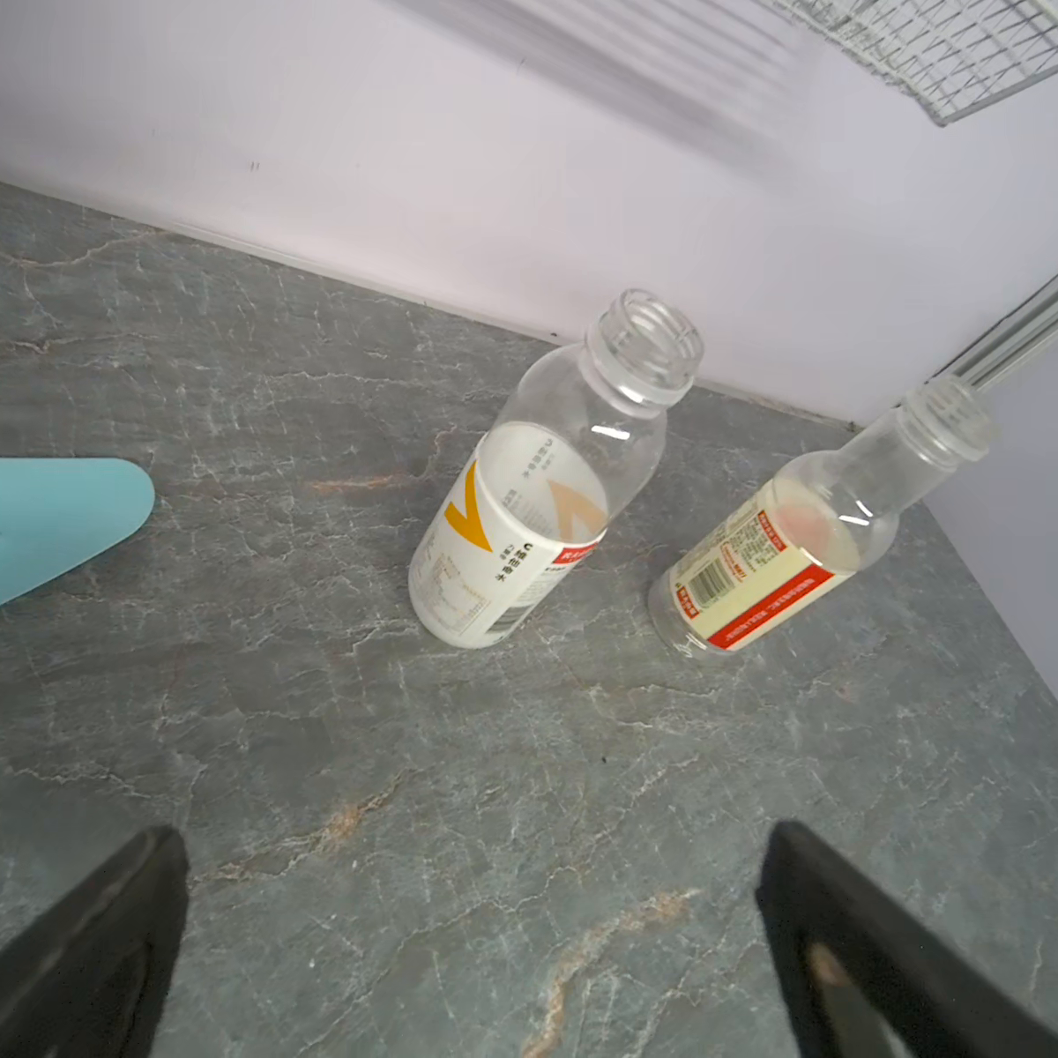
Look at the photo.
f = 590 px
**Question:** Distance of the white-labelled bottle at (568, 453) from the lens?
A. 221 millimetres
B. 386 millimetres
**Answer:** A

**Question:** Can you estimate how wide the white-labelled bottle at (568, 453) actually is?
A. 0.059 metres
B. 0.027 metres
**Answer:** A

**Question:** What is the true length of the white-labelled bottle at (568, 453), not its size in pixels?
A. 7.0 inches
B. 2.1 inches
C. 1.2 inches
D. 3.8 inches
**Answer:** A

